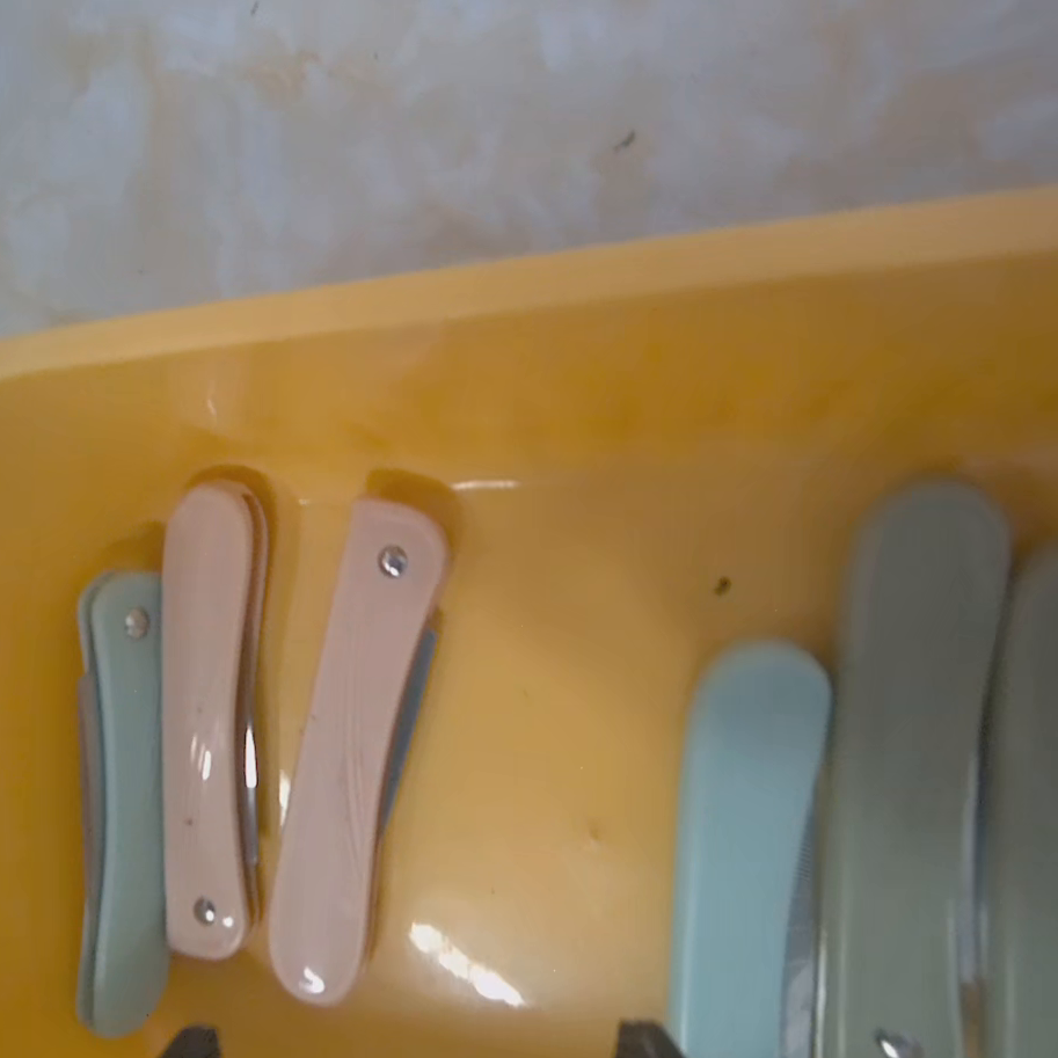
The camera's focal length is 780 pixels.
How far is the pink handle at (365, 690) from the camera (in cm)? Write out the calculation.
Real size ≈ 9.8 cm
Edge pixels: (301, 999), (404, 506)
Size in the image = √((404 − 301)² + (999 − 506)²) = 504 px
Distance = focal length × real size ÷ size in the image = 780 × 9.8 ÷ 504 = 15.2 cm
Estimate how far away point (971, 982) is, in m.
0.13
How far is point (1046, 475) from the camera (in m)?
0.13
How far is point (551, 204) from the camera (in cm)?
15.3
